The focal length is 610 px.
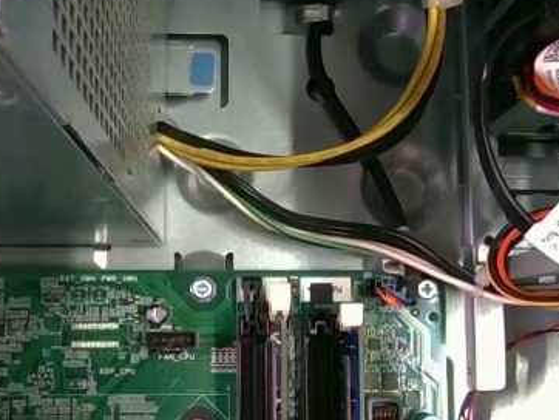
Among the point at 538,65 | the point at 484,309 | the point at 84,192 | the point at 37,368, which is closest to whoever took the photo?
the point at 84,192

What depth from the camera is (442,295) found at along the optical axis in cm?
20.1

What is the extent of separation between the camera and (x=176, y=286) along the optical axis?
19.4 cm

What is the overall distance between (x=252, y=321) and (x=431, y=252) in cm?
6.0

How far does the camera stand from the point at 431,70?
0.15 meters

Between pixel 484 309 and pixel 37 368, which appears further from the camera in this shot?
pixel 484 309

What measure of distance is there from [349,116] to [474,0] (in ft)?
0.20

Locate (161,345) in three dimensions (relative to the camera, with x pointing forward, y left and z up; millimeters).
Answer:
(189, 37, -43)

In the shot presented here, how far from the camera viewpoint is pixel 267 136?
21.7 centimetres

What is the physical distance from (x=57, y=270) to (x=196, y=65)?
8.6cm

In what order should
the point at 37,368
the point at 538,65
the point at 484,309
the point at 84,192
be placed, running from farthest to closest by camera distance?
the point at 484,309 → the point at 37,368 → the point at 538,65 → the point at 84,192

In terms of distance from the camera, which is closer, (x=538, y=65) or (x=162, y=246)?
(x=538, y=65)

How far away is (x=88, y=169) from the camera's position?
0.348 feet

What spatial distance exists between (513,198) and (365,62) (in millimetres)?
96

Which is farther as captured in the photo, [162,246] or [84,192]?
[162,246]

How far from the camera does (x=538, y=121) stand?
20.5 cm

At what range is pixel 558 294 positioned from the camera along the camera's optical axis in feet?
0.60

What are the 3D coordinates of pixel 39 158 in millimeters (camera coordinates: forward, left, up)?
(97, 38, 8)

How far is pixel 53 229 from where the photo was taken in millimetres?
167

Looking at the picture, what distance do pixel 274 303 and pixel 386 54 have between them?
9.9 centimetres

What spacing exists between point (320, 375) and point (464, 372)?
5.5cm

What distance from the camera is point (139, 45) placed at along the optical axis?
158 mm

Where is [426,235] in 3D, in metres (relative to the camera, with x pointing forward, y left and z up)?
(0.214, -0.051, -0.009)
